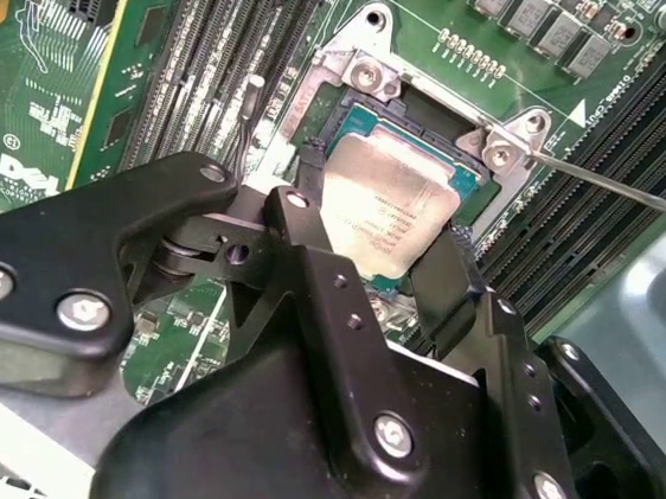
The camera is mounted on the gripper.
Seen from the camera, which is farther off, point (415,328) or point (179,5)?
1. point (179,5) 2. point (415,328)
2
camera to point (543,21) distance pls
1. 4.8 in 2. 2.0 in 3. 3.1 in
1
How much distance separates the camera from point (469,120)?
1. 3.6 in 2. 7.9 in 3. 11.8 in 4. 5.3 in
4
